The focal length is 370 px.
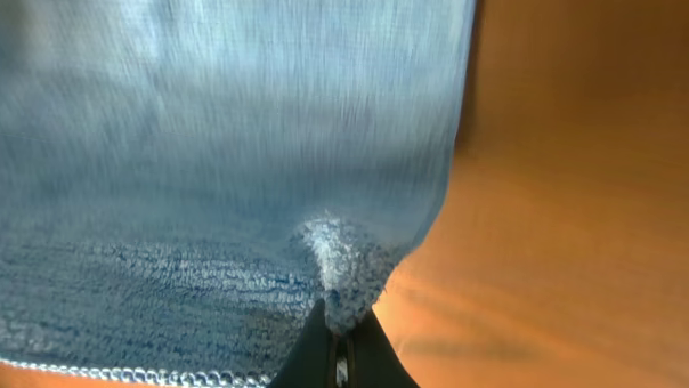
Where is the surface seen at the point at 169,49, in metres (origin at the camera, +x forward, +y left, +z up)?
(0.183, 0.089, 0.073)

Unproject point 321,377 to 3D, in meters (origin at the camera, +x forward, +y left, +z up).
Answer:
(0.062, 0.004, -0.031)

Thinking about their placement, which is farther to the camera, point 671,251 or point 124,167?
point 124,167

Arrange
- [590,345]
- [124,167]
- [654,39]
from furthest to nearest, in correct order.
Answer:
[124,167] → [590,345] → [654,39]

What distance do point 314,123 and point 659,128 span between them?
14.2 centimetres

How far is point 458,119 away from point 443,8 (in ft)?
0.152

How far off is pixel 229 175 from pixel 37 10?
14.0 centimetres

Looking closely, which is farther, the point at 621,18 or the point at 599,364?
the point at 599,364

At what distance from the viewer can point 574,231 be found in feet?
0.538

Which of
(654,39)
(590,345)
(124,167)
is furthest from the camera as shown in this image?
(124,167)

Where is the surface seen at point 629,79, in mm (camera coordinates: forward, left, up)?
(146, -112, 45)

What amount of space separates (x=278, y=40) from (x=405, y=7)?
0.059 metres

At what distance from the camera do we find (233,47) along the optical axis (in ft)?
0.575

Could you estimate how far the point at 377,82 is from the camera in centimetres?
16.7

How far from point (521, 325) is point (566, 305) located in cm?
2.2

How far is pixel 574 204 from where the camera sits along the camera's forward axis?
0.161 m

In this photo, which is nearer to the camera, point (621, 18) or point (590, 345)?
point (621, 18)

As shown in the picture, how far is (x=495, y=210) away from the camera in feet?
0.556

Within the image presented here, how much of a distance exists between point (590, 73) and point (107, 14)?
22.8 cm

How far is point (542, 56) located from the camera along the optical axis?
0.496ft

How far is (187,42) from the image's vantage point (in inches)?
7.09

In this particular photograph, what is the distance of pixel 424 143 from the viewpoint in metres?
0.169

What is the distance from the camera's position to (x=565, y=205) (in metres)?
0.162
